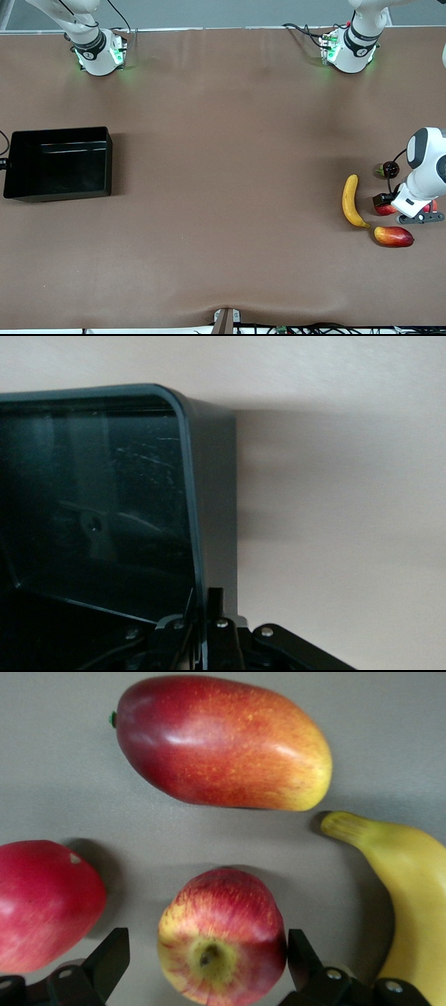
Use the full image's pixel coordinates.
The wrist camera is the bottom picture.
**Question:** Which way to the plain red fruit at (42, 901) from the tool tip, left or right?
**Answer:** Left.

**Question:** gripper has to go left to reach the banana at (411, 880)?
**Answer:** No.

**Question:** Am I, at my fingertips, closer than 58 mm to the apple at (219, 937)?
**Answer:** Yes.

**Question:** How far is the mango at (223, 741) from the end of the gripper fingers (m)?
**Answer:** 0.116 m.

